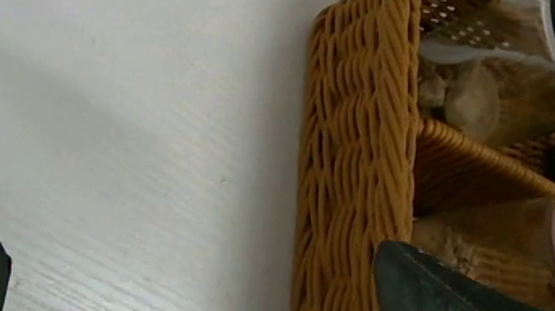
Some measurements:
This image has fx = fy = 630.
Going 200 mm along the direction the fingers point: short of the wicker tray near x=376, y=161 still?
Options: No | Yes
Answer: No
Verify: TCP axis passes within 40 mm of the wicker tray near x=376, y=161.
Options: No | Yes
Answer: No
